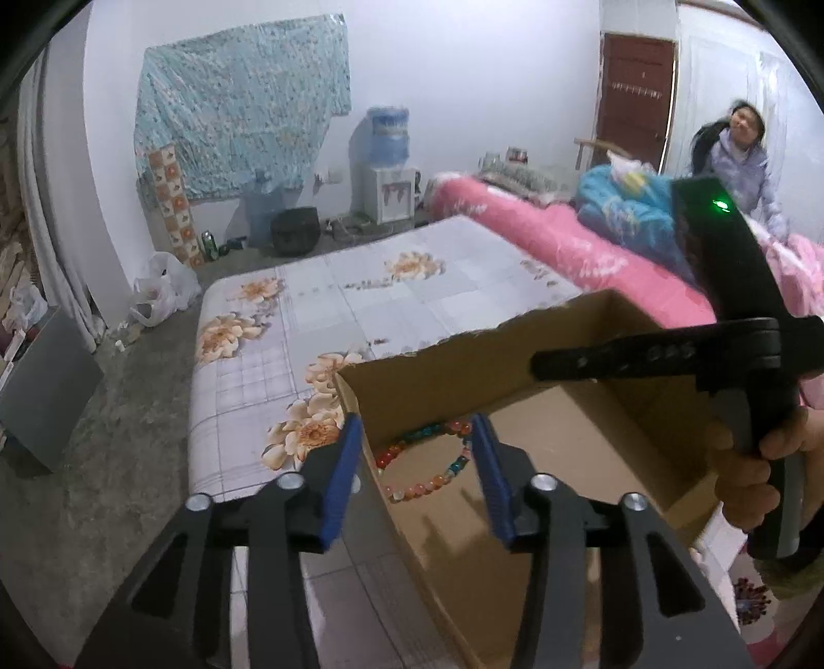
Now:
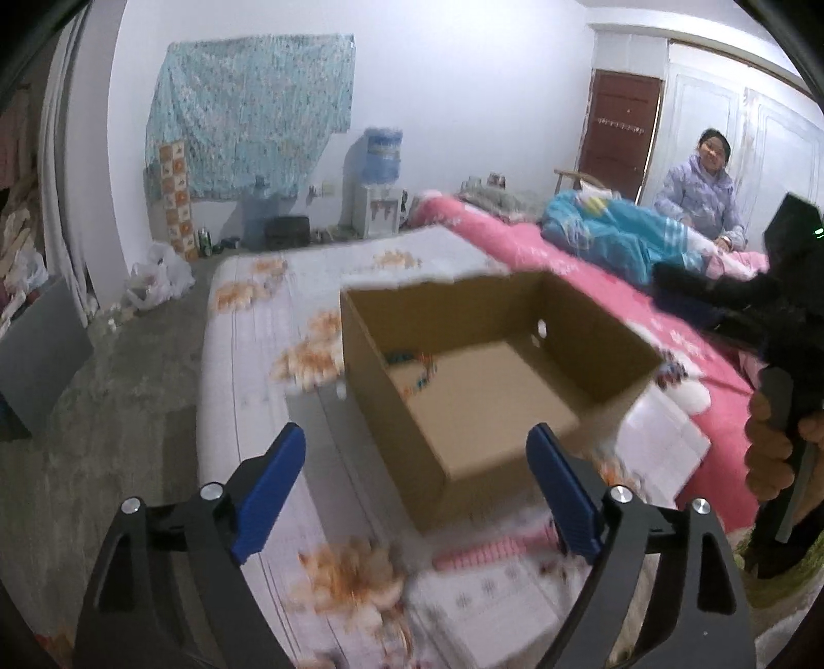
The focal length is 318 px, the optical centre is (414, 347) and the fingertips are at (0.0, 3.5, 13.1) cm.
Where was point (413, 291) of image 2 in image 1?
[436, 351]
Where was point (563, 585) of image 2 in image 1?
out of view
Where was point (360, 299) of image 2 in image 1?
[359, 379]
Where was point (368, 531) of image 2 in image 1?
[397, 665]
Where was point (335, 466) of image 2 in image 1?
[352, 587]
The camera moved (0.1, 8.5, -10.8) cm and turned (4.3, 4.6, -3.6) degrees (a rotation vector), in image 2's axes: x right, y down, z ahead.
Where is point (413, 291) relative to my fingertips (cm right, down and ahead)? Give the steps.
Same point in image 1: (436, 351)
Lens distortion: small
With the camera's turn undone = (436, 351) rotated by (-4.3, -4.6, 3.6) degrees = (409, 375)
Parallax in y = 375 - 291 = 84 px
Pixels from centre = 375 - 347 = 28 px
Depth = (focal length × move down - pixels from centre × move ahead) / parallax = (318 × 8.5 - 28 × (-10.8)) / 84 = (2703 - (-302.4)) / 84 = 3005.4 / 84 = 35.8 cm
Right of the camera = (x - centre x) × depth / focal length = (413 - 414) × 35.8 / 318 = -0.1 cm
Down from the camera = (y - centre y) × depth / focal length = (291 - 347) × 35.8 / 318 = -6.3 cm
Offset = (right, down, depth) - fingertips = (-0.1, -6.3, 35.8) - (0.0, 3.5, 13.1) = (-0.1, -9.8, 22.7) cm
If I closed now, would that point be between the fingertips? no
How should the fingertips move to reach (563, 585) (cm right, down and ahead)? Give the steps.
Same point in image 1: out of view, so can't triangulate
Depth by eye ≈ 19.7 cm
Right of the camera ≈ 13.1 cm
Down from the camera ≈ 21.0 cm
Offset = (right, down, depth) - fingertips = (13.1, 21.0, 19.7) - (0.0, 3.5, 13.1) = (13.1, 17.5, 6.6) cm
If I closed now, would that point be between the fingertips? no
